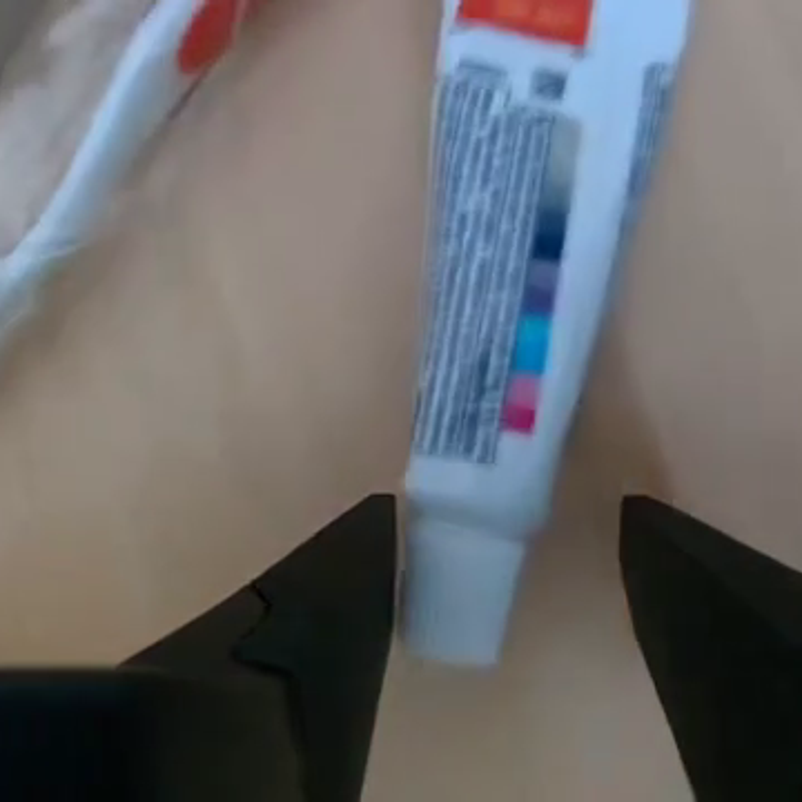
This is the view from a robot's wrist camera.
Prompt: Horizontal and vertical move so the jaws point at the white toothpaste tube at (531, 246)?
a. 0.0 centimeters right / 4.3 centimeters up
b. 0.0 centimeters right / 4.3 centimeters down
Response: a.

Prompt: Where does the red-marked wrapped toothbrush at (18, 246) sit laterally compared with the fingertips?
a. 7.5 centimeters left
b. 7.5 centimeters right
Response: a.

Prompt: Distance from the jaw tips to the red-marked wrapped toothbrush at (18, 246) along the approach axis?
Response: 1.4 centimeters

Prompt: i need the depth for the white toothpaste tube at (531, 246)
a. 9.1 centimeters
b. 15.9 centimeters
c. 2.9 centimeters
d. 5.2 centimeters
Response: a.

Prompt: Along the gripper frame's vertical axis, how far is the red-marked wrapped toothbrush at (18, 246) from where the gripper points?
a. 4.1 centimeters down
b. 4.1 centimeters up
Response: b.

